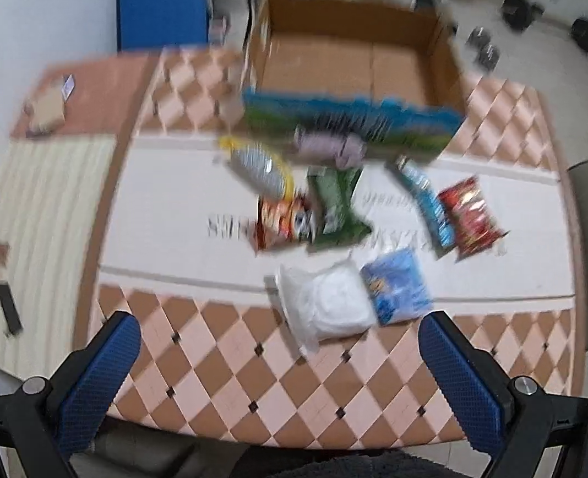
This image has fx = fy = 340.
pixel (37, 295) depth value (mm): 462
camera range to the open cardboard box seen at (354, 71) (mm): 572
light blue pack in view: Yes.
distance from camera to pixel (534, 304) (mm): 468
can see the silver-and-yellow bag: Yes.
